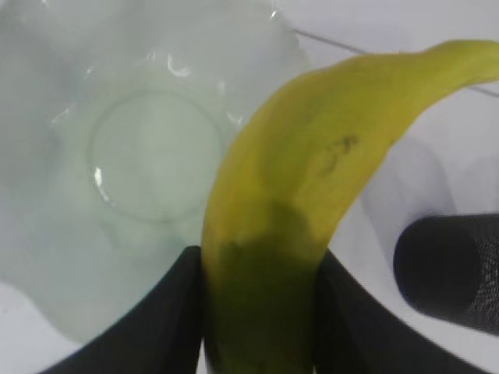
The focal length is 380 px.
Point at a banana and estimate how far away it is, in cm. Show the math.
Pixel: (312, 187)
Opposite edges: (215, 348), (402, 53)
Apparent span = √((402 - 215)² + (348 - 53)²) = 349 px
Physical span ≈ 8.7 cm
Depth = focal length · physical span / apparent span = 380 · 8.7 / 349 = 9.5 cm
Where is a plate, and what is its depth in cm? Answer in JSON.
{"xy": [148, 156], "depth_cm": 26.6}
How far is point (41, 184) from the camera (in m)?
0.245
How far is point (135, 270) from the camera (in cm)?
25.4
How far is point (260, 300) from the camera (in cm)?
8.9
